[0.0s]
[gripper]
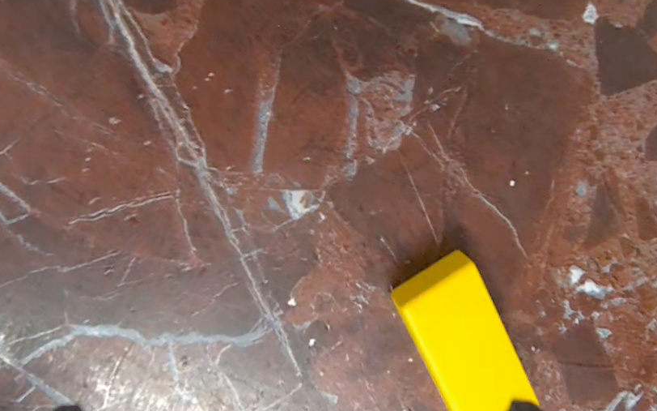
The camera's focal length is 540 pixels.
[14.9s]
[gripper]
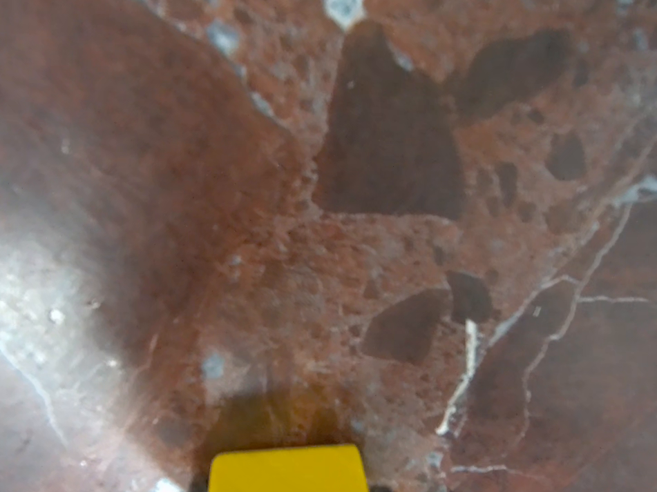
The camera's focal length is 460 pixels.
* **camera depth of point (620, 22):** 7.5 cm
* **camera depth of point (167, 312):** 7.5 cm
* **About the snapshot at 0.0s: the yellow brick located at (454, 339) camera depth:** 19.4 cm
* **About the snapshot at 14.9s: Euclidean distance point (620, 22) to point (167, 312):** 8.3 cm
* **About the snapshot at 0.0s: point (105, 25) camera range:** 16.2 cm
